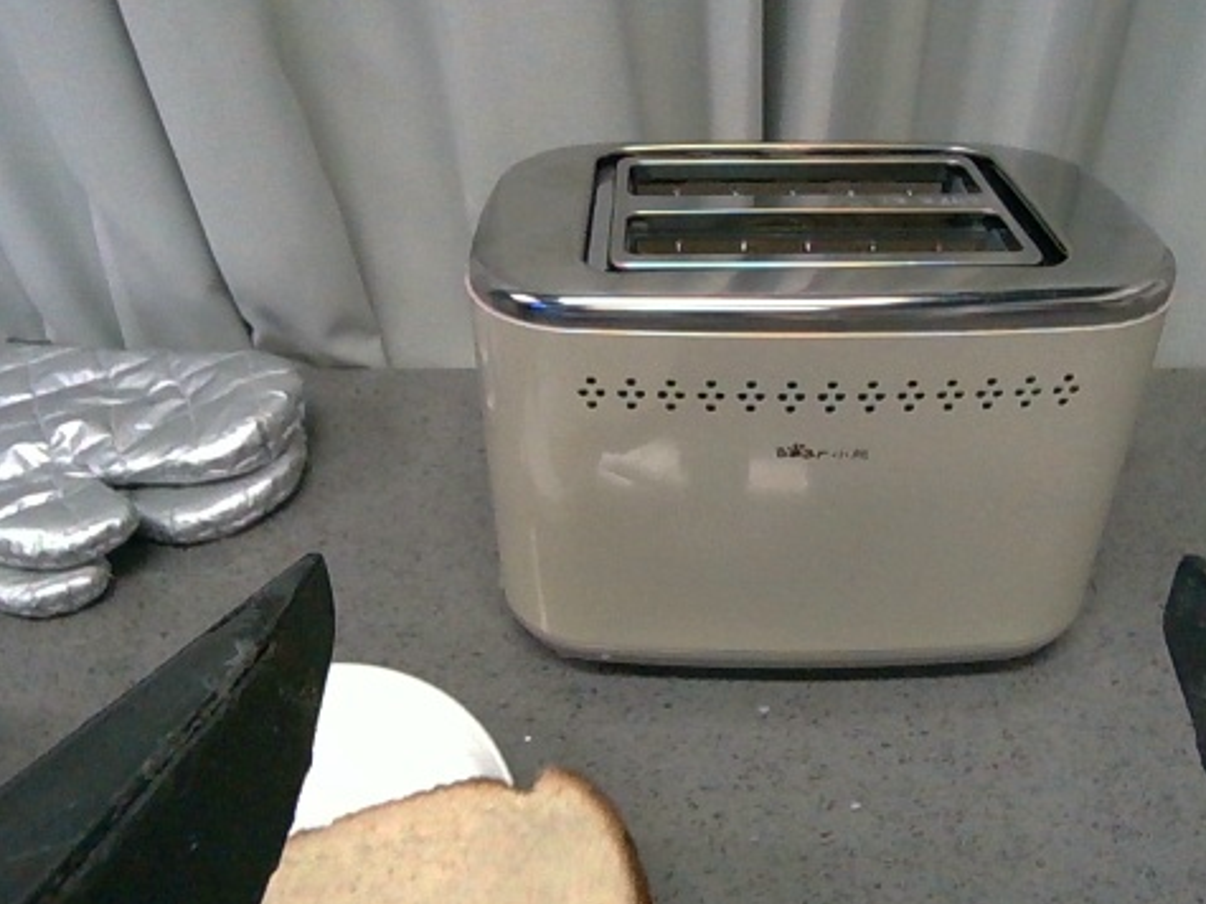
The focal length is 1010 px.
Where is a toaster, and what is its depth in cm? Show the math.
Pixel: (813, 392)
Edges: (483, 406), (1136, 406)
Apparent size = 1136 - 483 = 653 px
Actual size ≈ 22.9 cm
Depth = focal length · actual size / apparent size = 1010 · 22.9 / 653 = 35.4 cm
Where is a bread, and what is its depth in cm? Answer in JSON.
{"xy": [486, 864], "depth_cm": 31.9}
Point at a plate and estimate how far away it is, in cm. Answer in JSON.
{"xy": [397, 737], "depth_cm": 37.7}
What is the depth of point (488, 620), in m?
0.45
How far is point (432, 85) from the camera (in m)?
0.55
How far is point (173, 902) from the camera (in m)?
0.07
